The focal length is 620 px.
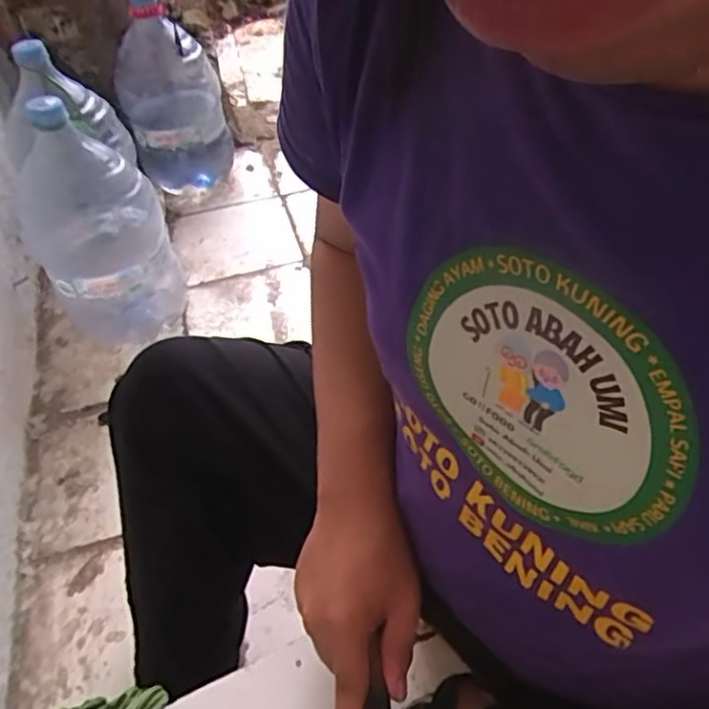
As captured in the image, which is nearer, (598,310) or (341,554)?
(598,310)

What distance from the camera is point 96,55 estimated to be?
145.1cm

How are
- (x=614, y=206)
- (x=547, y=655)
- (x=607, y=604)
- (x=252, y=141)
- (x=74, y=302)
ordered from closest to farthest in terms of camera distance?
1. (x=614, y=206)
2. (x=607, y=604)
3. (x=547, y=655)
4. (x=74, y=302)
5. (x=252, y=141)

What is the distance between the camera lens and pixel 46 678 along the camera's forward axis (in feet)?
2.754

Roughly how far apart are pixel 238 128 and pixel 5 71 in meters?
0.570

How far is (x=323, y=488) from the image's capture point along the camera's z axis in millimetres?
479

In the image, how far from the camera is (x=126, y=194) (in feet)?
3.511

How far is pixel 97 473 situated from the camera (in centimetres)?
105.6

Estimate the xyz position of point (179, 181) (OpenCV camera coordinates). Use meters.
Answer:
(-0.440, -0.436, 1.585)

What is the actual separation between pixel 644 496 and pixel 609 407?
4.0 cm

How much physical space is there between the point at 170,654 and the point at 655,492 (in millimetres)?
625

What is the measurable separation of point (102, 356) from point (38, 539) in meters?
0.361

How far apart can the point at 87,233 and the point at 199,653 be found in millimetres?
763

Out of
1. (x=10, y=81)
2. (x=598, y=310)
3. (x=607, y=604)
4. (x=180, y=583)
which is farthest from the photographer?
(x=10, y=81)

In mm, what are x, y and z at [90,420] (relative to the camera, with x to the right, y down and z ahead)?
(-471, 119, 1129)

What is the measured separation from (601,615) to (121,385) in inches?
22.92

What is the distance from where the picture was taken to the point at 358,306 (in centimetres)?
51.2

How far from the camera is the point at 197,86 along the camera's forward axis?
4.827ft

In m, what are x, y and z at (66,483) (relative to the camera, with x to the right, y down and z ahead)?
(-0.472, 0.211, 1.038)

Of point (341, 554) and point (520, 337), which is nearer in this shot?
point (520, 337)

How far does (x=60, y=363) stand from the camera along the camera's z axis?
122.2 centimetres

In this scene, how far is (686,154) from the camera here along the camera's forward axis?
0.181 meters
